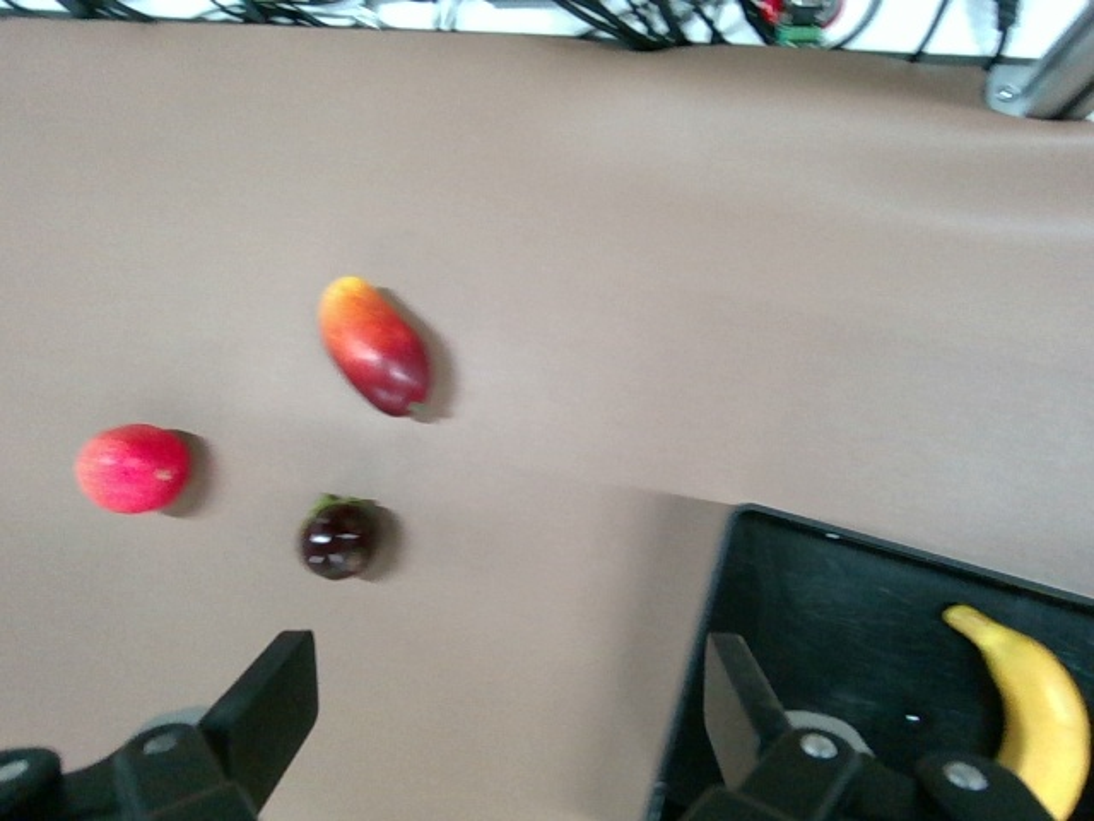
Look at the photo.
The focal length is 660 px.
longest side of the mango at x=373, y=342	117 mm
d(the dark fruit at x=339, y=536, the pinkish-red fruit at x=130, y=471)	186 mm
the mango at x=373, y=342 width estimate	63 mm
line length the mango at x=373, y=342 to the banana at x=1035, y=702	497 mm
